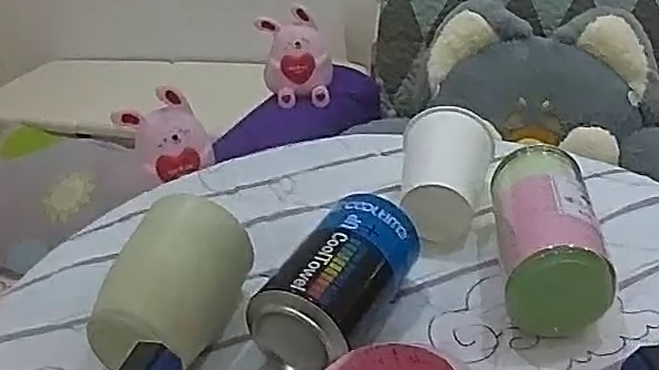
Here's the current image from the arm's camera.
<question>Suppose two copies of the white paper cup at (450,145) slid sideways at the same speed in opposite directions. Which way, right or left, is the one that exits the photo last going? Answer in JSON.</question>
<answer>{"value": "left"}</answer>
<question>If the white paper cup were pushed sideways toward the image's nearest edge, would it go left or right? Answer in JSON.</question>
<answer>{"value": "right"}</answer>
